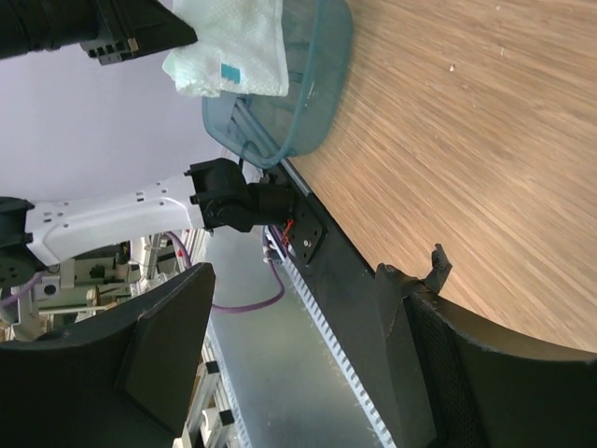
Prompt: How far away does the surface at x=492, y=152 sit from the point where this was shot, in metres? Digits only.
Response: 0.295

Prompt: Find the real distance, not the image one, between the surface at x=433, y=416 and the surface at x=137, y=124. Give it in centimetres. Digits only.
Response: 73.6

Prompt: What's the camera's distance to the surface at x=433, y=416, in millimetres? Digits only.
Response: 87

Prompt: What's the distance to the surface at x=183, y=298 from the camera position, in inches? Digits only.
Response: 4.3

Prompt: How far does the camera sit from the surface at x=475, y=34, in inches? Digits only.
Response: 12.1

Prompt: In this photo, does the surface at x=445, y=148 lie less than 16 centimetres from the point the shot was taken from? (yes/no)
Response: no

